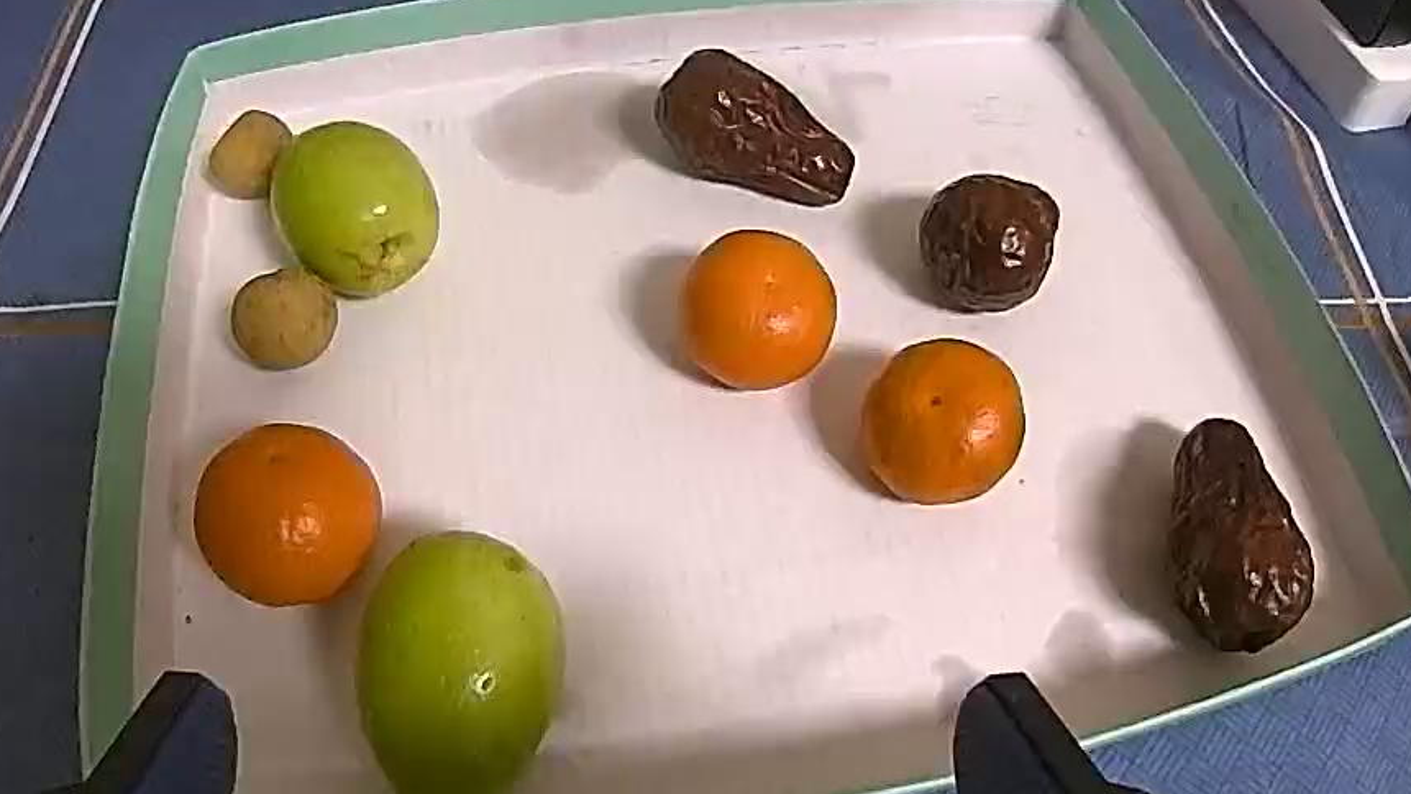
How far are the green fruit located at (460,650) and the tray located at (778,635) from each other, in mm? Leave out the unit.
67
For this photo, is the wrinkled dark date located at (734,125) or the green fruit located at (460,650) closer to the camera?
green fruit
Work out how far the tray located at (778,635) is from the camera's viewpoint. (in mm) Leave out the unit.
196
